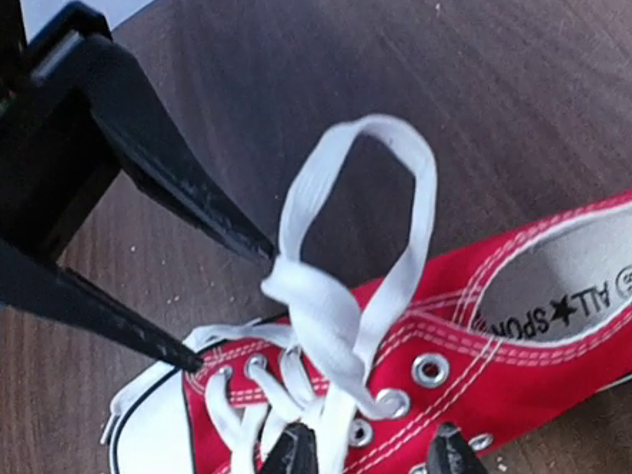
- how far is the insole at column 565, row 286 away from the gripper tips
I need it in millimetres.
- 105 millimetres
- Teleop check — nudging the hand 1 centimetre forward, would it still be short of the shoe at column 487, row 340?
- yes
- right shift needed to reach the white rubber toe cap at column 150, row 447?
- no
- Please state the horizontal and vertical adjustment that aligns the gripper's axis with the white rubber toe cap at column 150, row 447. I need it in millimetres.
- left: 84 millimetres / down: 70 millimetres
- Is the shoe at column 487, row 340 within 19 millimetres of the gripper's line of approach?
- no
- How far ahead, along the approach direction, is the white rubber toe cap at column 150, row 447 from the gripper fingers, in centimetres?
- 4.0 centimetres
